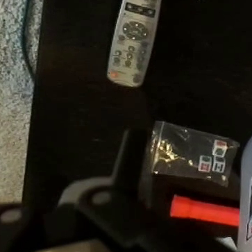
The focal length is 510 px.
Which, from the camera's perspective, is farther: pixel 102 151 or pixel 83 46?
pixel 102 151

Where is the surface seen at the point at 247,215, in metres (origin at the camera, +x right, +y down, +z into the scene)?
(0.124, 0.092, 0.517)

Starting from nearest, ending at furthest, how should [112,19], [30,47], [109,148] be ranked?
[112,19], [109,148], [30,47]

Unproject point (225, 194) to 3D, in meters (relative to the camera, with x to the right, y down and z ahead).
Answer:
(0.142, 0.098, 0.726)

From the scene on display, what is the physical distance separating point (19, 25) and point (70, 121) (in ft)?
1.510

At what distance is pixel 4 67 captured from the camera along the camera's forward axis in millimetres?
1141

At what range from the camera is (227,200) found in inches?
28.78

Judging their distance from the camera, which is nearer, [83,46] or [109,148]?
[83,46]

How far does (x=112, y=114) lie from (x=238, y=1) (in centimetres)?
22.4

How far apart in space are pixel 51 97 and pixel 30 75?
1.576 ft

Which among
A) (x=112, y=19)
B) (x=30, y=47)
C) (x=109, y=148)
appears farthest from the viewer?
(x=30, y=47)

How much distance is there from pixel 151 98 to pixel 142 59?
6.8 cm

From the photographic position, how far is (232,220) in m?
0.734

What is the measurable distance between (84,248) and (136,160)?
28mm

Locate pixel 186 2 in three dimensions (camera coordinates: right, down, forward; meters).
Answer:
(0.071, -0.147, 0.591)

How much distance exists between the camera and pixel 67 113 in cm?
69.2

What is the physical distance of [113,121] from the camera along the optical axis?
69.0 cm

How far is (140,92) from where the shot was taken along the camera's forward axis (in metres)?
0.662

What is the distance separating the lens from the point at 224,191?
72.3 cm

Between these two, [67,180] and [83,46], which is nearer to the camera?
[83,46]

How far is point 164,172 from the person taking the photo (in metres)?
0.716

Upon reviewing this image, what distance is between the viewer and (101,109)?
2.240 feet

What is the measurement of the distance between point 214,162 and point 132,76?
172mm
